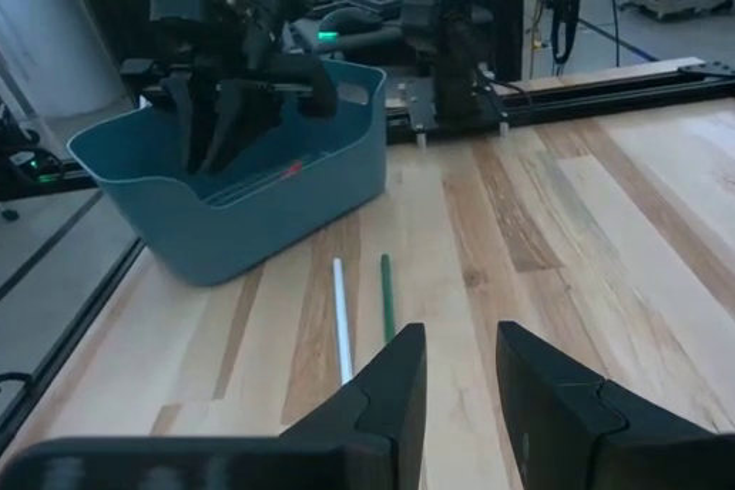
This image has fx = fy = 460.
Question: In this wrist-cam shot, is the teal bin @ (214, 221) on the left or the right side of the fingers?
(A) left
(B) right
Answer: A

Question: how far ahead of the gripper tips is the teal bin along its axis
(A) 15.5 cm
(B) 26.0 cm
Answer: B

